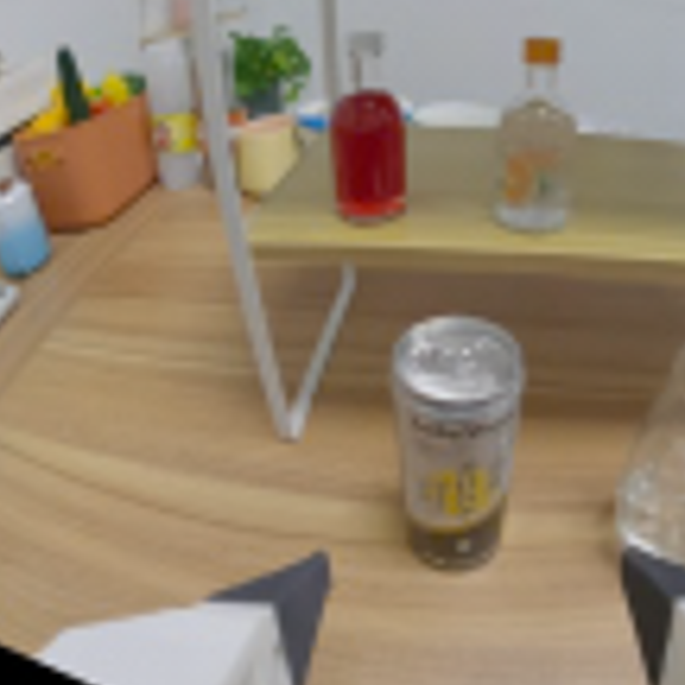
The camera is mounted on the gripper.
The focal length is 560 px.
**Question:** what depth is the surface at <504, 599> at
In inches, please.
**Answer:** Around 10.8 in.

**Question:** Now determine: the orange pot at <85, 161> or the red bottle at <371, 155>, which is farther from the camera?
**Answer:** The orange pot.

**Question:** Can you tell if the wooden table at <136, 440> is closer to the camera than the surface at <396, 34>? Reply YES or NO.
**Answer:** YES.

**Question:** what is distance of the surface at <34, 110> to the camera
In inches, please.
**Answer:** Around 27.6 in.

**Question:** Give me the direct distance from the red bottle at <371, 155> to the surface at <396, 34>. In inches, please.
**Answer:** Around 73.1 in.

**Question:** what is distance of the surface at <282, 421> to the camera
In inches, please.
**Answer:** Around 14.7 in.

